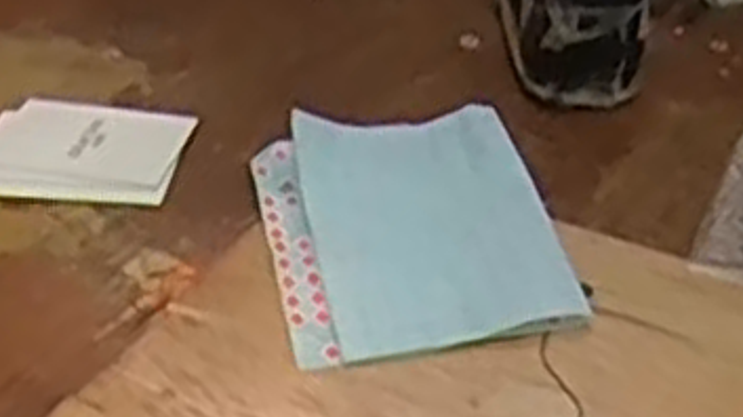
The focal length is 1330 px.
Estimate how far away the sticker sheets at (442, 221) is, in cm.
58.7
